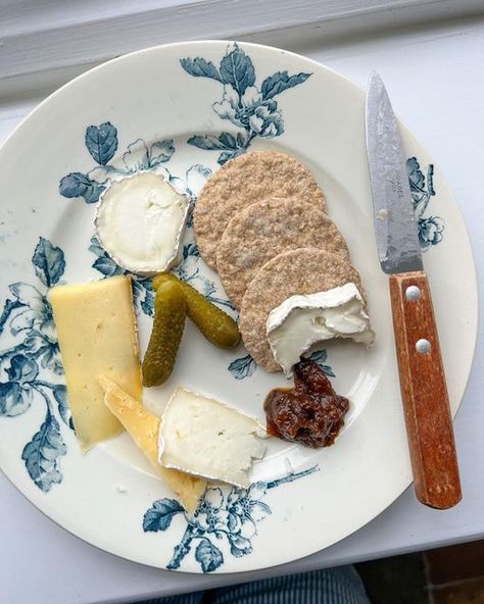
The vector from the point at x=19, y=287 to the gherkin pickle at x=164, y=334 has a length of 7 cm.
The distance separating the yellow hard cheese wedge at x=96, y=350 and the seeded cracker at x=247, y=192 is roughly 10 cm.
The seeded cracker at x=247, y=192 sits 48 cm from the camera.
